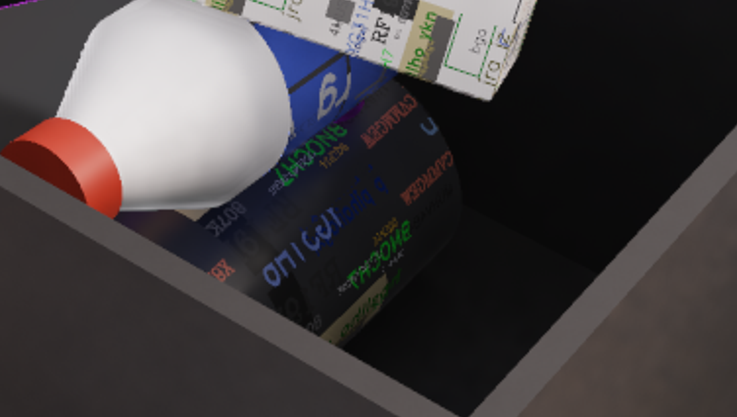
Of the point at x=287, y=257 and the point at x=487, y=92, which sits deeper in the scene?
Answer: The point at x=287, y=257 is further.
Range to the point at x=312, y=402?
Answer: The camera is 37.7 cm from the point at x=312, y=402.
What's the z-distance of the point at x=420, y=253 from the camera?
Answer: The point at x=420, y=253 sits about 64.6 cm away.
